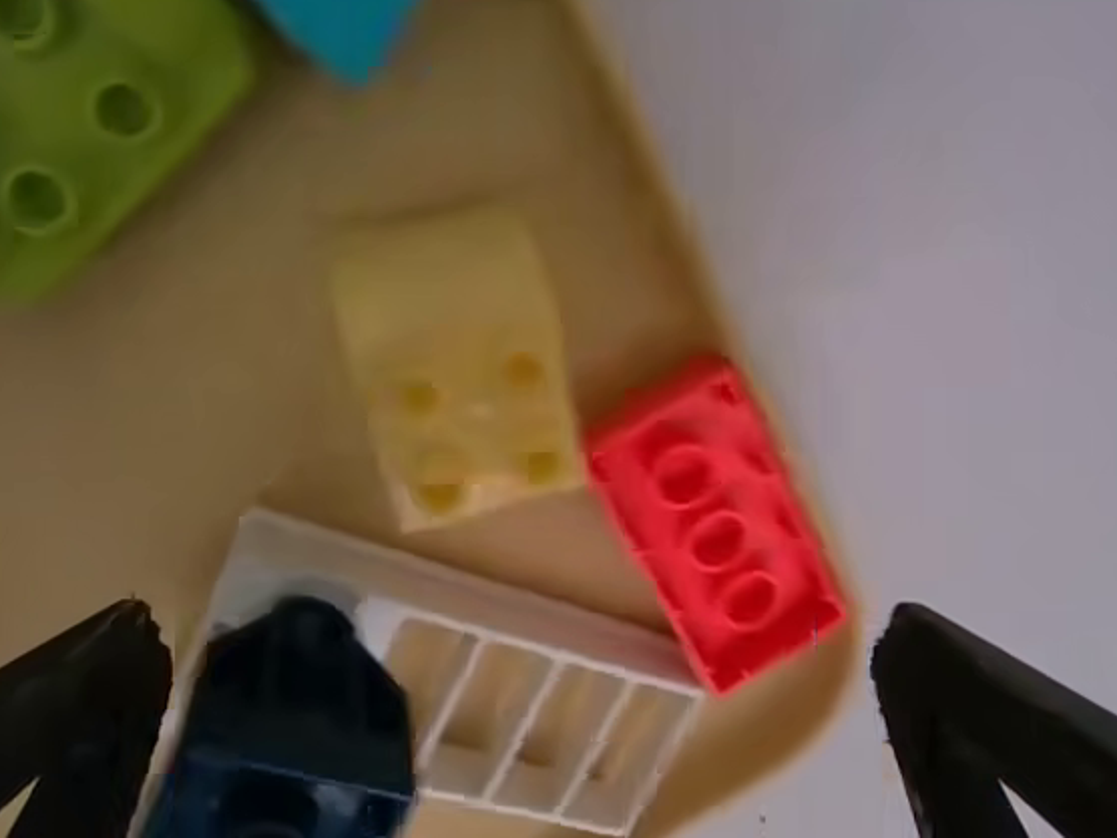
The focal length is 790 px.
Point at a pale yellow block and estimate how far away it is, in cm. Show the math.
Position in the image: (459, 368)
Edges: (421, 217), (495, 509)
Apparent size = sqrt((495 - 421)**2 + (509 - 217)**2) = 301 px
Real size ~ 5.2 cm
Distance from the camera = focal length * real size / apparent size = 790 * 5.2 / 301 = 13.6 cm
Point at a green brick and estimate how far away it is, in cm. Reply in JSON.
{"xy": [25, 97], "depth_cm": 10.2}
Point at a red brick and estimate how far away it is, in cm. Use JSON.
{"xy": [718, 523], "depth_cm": 15.8}
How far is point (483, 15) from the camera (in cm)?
12.9
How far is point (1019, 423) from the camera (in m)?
0.173
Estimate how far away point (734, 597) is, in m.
0.161
